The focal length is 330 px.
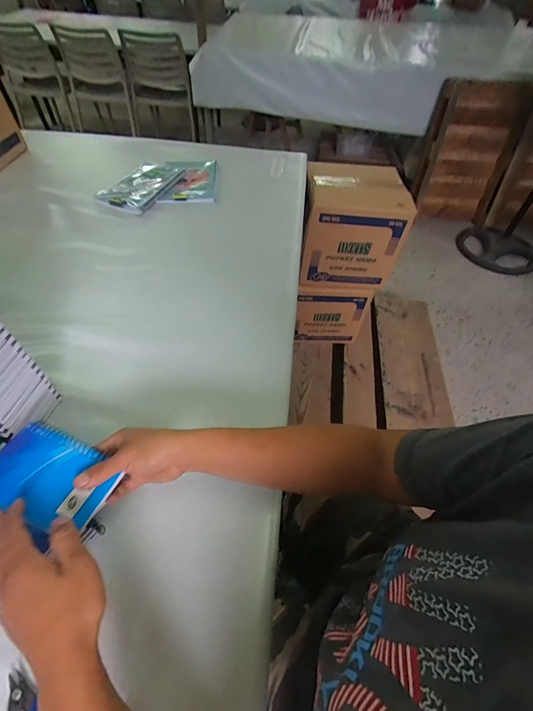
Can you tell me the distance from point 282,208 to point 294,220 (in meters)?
0.053

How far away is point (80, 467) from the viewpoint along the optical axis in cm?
35.6

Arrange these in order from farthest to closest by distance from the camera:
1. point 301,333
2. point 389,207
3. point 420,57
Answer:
point 420,57
point 301,333
point 389,207

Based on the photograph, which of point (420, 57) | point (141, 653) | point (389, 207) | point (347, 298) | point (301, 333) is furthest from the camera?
point (420, 57)

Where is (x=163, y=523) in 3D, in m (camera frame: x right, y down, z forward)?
(-0.122, 0.198, 0.391)

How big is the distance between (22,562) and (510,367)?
1.839 metres

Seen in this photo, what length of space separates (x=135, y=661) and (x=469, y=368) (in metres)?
1.670

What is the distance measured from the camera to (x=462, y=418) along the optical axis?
1.398 meters

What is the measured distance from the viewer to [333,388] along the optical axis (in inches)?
49.48

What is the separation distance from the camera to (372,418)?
118.0cm

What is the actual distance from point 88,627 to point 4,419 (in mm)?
282

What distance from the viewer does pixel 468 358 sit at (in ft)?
5.175

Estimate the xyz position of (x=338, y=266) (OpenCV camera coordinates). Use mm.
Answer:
(241, -295, 1105)

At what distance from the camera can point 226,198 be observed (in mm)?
864

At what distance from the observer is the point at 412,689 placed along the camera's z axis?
0.213m

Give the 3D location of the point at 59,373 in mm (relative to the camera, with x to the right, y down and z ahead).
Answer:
(-322, 29, 518)

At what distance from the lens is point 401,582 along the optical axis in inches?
10.37

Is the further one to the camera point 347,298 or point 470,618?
point 347,298

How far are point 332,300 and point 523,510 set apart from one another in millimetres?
1036

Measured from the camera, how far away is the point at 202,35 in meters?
1.970

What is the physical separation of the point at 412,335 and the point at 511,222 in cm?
154.4

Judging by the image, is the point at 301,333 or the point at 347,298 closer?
the point at 347,298

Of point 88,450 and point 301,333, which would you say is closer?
point 88,450
